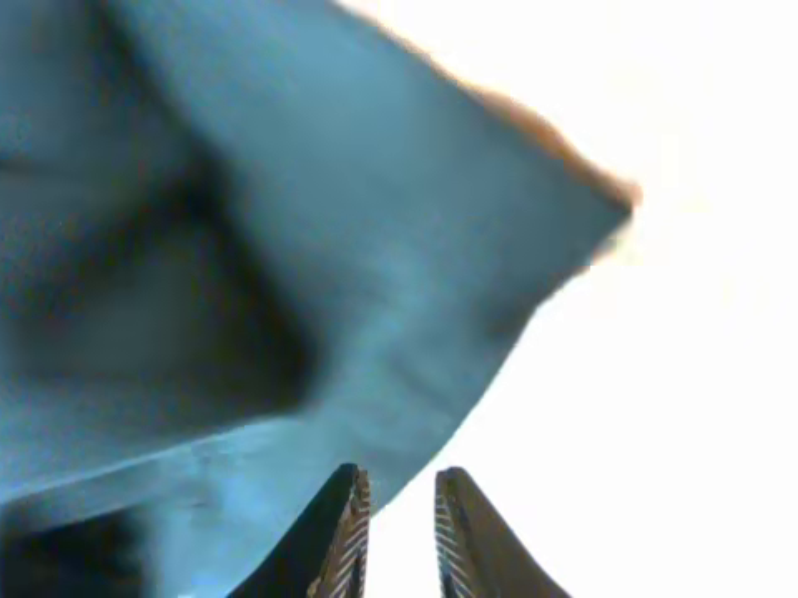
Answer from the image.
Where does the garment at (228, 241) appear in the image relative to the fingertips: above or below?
above

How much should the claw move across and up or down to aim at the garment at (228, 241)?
5cm left and 2cm up

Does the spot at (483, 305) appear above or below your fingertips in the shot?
above

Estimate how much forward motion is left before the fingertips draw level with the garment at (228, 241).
roughly 7cm

